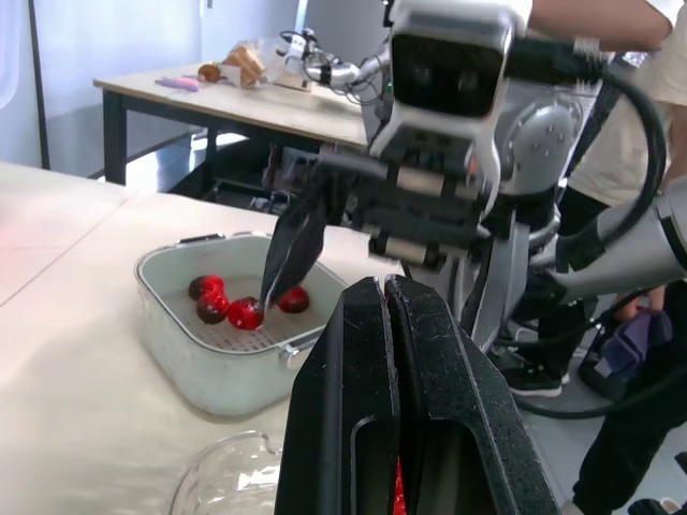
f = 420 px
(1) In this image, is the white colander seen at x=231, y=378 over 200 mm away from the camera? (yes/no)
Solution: Yes.
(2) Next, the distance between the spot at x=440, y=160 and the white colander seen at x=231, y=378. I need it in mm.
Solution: 199
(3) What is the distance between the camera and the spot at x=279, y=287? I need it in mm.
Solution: 192
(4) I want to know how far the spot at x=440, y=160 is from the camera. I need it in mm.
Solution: 164
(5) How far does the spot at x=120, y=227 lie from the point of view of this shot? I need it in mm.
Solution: 517
